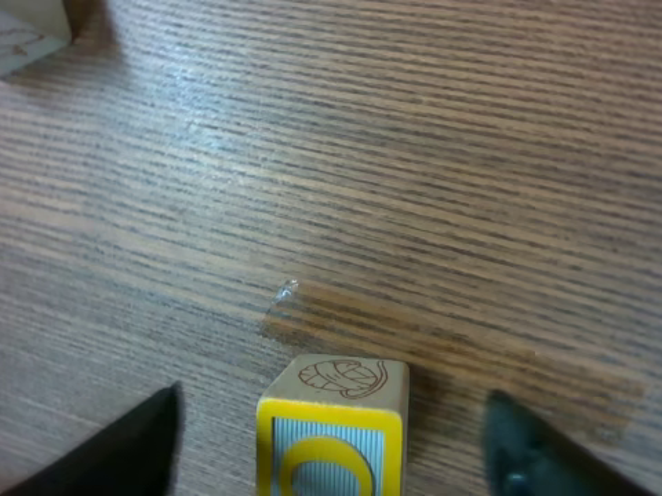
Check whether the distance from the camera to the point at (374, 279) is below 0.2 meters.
Yes.
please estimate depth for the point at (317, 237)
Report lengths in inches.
4.5 inches.
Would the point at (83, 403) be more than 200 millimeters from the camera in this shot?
No.
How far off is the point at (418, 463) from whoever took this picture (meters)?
0.114 meters.
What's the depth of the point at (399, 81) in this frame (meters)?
0.108 meters.
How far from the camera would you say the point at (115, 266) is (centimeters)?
12.9 centimeters.
